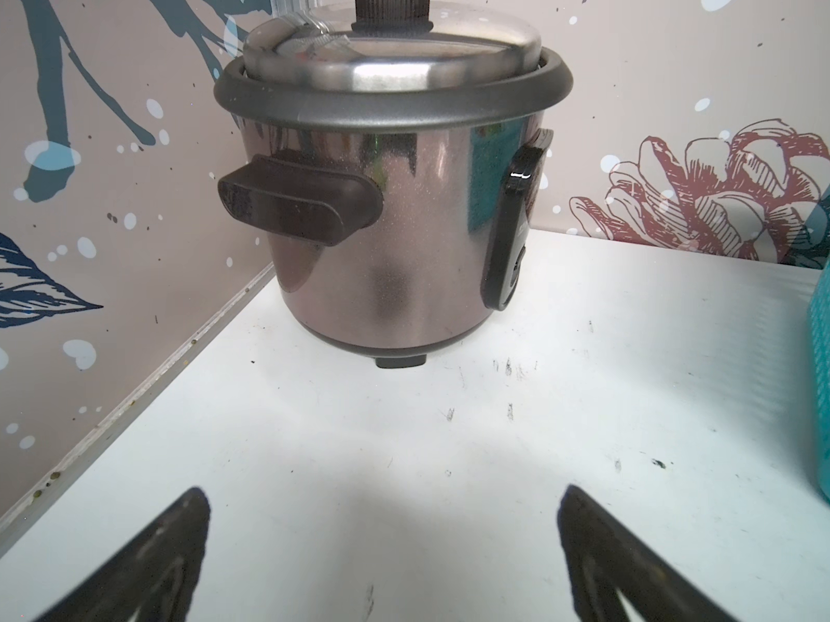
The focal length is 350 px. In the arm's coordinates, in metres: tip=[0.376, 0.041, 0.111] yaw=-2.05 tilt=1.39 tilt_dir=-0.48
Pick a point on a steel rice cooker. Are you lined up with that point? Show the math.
Steel rice cooker: pixel (386, 187)
Spot straight below the gripper: (383, 617)
Error right in the picture ≈ 0.004 m
Error up in the picture ≈ 0.118 m
Picture right, in the arm's axes = (cos(yaw), sin(yaw)) = (cos(-2.05), sin(-2.05)) = (-0.461, -0.887)
Picture up, in the arm's axes = (-sin(yaw), cos(yaw)) = (0.887, -0.461)
Move = error right × picture right + error up × picture up = 0.004 × (-0.461, -0.887) + 0.118 × (0.887, -0.461) = (0.103, -0.058) m
Goal = tip + move = (0.376, 0.041) + (0.103, -0.058) = (0.479, -0.017) m
Length of the move = √(0.103² + (-0.058)²) = 0.118 m
Lined up (within 0.02 m)? 0.118 ≥ 0.02, so no
